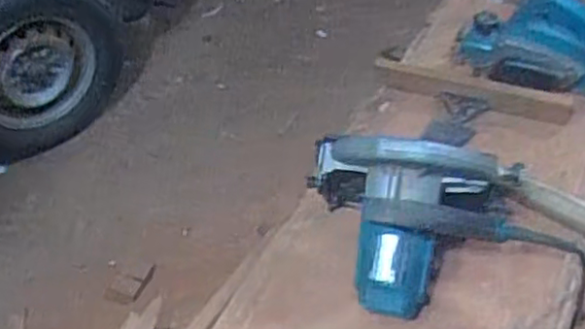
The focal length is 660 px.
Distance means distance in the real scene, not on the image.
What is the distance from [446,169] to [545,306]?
235mm

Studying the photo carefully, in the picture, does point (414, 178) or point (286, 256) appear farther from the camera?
point (286, 256)

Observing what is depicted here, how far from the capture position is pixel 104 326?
6.120 feet

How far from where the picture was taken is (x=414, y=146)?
80.1cm

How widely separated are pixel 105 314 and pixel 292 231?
1.064 meters

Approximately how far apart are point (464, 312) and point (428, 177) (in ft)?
0.658

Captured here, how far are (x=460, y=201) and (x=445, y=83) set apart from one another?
0.311 m

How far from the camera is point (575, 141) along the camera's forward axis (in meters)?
1.079

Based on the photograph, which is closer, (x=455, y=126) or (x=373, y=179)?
(x=373, y=179)

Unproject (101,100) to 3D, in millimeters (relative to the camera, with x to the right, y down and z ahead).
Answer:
(-699, -235, 2421)

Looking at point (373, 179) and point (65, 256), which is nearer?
point (373, 179)

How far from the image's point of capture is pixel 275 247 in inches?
38.83

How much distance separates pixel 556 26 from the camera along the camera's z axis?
43.43 inches

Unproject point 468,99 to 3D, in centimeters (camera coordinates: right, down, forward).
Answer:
(30.1, -11.1, 112.8)

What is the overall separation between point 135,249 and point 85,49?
76.7 centimetres

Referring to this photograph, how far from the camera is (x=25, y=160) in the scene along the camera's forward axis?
2259 mm

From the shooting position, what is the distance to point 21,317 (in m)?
1.824

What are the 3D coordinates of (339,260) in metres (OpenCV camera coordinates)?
(0.068, 0.139, 0.963)

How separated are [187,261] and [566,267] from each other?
127.0 cm

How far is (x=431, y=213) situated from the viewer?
784mm

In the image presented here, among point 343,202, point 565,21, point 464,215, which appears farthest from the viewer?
point 565,21

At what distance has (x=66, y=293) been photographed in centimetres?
185.5

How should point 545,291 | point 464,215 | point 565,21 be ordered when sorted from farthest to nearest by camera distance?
point 565,21 → point 545,291 → point 464,215
